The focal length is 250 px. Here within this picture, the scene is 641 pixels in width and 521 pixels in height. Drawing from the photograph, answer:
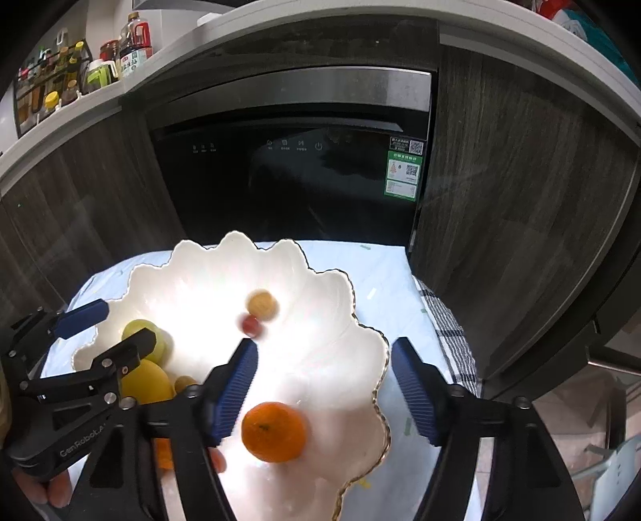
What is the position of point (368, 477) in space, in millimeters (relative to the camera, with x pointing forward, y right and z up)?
(139, 34, -151)

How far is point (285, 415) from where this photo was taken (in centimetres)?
14.6

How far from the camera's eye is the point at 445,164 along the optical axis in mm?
258

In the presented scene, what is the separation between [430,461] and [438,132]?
0.33 meters

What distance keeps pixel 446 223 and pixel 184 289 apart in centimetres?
34.0

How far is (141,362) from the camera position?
0.515 ft

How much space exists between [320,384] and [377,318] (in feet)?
0.28

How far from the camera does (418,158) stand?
10.55 inches

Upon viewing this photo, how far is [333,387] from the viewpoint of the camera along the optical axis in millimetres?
176

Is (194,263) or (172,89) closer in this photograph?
(194,263)

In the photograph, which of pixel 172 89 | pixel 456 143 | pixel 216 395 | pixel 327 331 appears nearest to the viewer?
pixel 216 395

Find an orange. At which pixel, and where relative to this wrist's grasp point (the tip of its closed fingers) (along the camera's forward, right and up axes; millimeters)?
(273, 432), offset (6, -34, -64)

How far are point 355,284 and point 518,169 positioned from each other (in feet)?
0.82

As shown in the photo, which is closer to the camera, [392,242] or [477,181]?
[477,181]

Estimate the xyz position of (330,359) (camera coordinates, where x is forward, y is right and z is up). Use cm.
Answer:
(18.8, 0.5, -6.5)

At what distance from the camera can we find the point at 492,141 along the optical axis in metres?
0.21

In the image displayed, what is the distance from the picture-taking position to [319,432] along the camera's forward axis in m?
0.16

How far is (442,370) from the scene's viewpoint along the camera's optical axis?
18.8 cm
